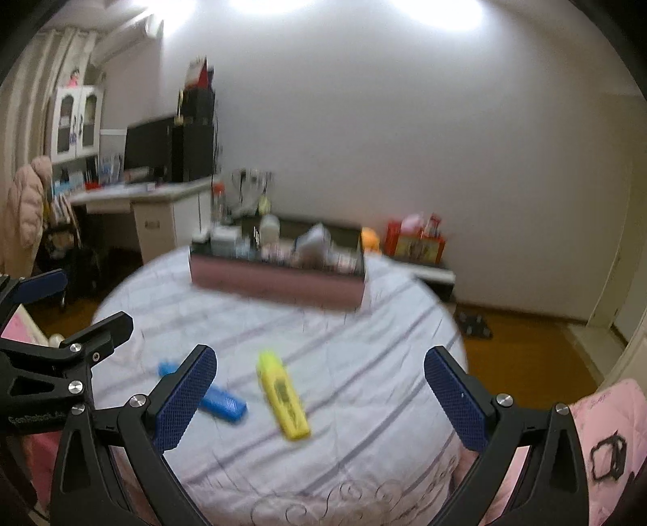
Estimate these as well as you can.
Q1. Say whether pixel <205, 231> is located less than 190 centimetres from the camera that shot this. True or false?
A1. true

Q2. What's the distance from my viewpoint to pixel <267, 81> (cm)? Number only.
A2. 114.7

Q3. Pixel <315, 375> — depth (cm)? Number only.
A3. 24.7

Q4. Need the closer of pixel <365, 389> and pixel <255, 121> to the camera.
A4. pixel <365, 389>

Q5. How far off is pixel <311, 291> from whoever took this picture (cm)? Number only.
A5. 36.3

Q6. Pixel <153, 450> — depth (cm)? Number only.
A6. 4.2

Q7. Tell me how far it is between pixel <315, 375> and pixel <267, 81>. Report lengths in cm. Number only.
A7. 159.9

